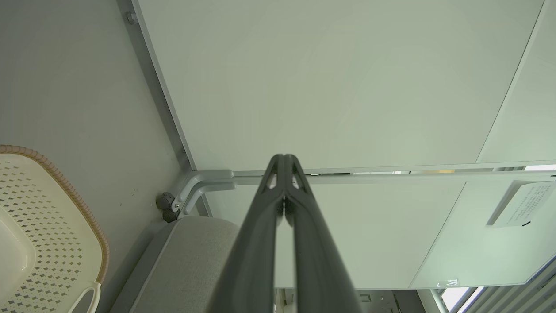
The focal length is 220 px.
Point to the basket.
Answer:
[47, 227]

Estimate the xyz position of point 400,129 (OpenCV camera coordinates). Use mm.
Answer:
(436, -98, 763)

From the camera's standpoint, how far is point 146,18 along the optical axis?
0.599 meters

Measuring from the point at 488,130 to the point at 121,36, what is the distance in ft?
4.130

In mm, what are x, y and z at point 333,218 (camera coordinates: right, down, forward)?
(272, 300, 1057)

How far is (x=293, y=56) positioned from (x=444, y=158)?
69.9cm

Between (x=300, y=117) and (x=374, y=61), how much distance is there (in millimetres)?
287

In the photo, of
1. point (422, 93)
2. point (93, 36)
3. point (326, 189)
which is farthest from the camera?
point (326, 189)

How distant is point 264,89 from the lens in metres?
0.707

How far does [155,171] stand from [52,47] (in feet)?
1.487

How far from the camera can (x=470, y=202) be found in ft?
3.126

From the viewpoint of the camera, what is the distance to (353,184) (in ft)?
3.054

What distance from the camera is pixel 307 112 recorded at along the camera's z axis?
2.452ft

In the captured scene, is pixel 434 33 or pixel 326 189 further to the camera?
pixel 326 189

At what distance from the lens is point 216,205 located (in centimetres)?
105.2

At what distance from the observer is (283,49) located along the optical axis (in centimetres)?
63.1

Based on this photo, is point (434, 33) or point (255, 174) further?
point (255, 174)

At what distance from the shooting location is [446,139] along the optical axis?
77.4cm
